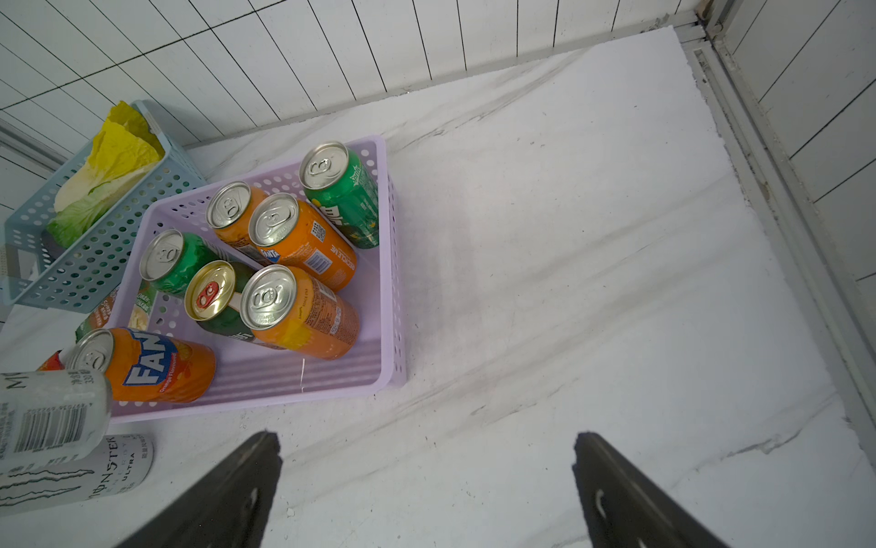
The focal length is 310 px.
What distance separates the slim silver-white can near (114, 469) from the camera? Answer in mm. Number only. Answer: 328
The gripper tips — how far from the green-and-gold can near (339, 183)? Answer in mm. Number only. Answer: 251
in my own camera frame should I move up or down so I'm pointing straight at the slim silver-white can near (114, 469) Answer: down
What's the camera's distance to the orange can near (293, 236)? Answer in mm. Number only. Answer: 284
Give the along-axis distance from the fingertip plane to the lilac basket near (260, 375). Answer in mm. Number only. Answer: 213
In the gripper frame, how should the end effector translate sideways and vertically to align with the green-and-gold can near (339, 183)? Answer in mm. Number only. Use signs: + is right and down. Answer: [-86, -29]
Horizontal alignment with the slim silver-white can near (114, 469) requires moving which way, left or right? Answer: left
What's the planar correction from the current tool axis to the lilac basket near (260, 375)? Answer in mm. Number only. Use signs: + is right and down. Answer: [-201, 177]
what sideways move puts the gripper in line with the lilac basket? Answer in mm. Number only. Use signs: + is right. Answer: -201
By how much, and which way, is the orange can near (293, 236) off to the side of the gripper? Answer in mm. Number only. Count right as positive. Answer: -125
